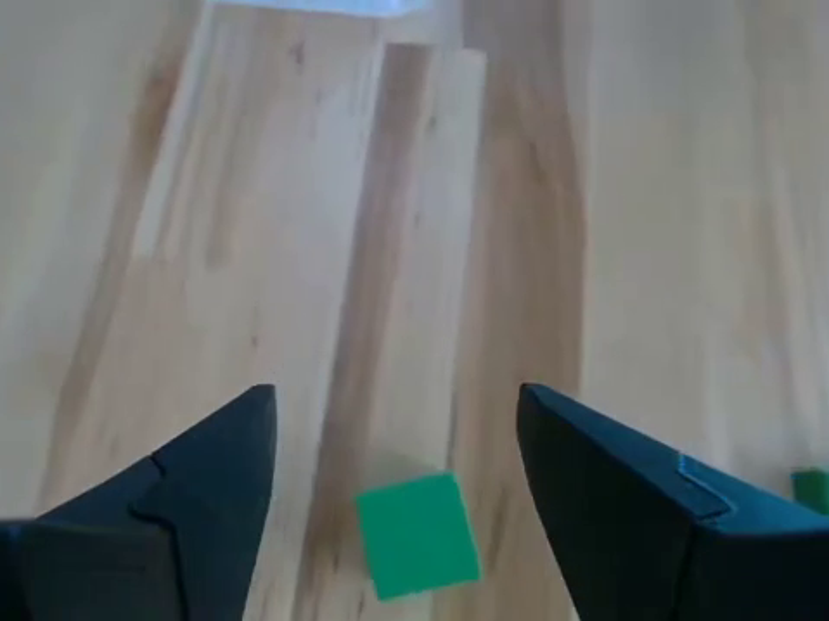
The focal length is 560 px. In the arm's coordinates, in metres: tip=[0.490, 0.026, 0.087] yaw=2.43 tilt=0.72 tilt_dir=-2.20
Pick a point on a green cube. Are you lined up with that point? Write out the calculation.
Green cube: pixel (417, 535)
Going straight down, the gripper lands at: (399, 456)
Offset right in the picture ≈ 0.005 m
Offset up in the picture ≈ -0.025 m
Picture right, in the arm's axes = (cos(yaw), sin(yaw)) = (cos(2.43), sin(2.43)) = (-0.757, 0.653)
Picture up, in the arm's axes = (-sin(yaw), cos(yaw)) = (-0.653, -0.757)
Move = offset right × picture right + offset up × picture up = 0.005 × (-0.757, 0.653) + (-0.025) × (-0.653, -0.757) = (0.013, 0.022) m
New position = tip + move = (0.490, 0.026) + (0.013, 0.022) = (0.503, 0.048) m
Distance to move = √(0.013² + 0.022²) = 0.026 m
Lined up (within 0.02 m)? 0.026 ≥ 0.02, so no
